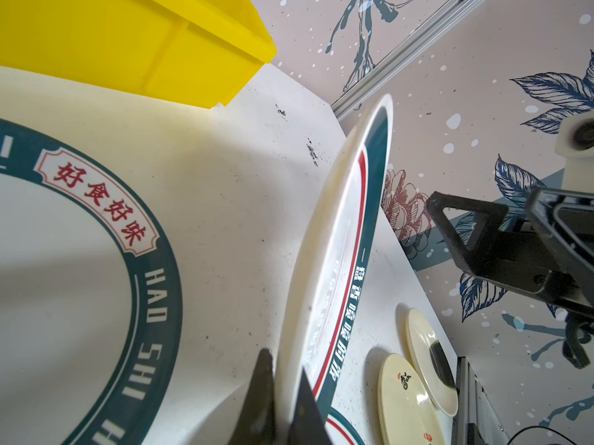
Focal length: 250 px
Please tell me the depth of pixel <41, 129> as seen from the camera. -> 14.5 cm
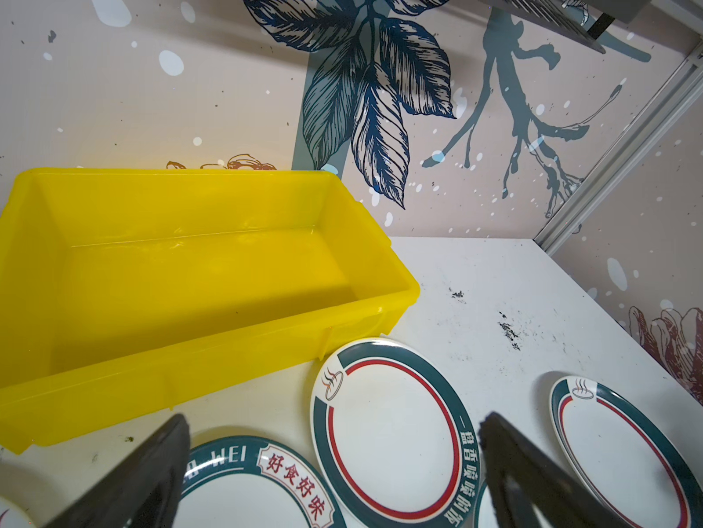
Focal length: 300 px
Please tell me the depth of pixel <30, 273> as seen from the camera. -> 24.1 cm
